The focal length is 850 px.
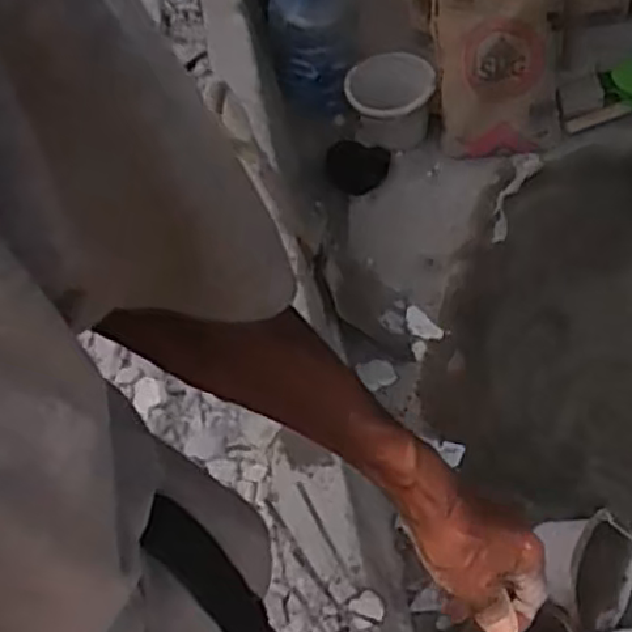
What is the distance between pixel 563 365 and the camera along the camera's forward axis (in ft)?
6.897

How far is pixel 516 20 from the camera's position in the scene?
2231 millimetres

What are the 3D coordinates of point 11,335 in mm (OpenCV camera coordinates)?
(-70, 6, 225)

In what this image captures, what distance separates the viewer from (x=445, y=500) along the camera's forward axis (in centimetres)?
49.9

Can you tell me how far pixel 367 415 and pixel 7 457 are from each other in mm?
265

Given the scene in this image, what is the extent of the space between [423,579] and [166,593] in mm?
1420

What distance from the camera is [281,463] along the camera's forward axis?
1.541 meters

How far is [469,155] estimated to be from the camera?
2654mm

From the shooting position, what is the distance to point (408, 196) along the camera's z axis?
103.24 inches

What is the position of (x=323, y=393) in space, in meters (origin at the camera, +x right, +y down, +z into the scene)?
(0.007, 0.042, 0.465)

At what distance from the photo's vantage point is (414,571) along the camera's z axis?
180.4 centimetres

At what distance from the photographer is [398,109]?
2.522m

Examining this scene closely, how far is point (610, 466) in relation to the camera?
71.47 inches

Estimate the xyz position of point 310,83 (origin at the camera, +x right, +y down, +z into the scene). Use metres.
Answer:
(0.008, -0.718, 2.763)
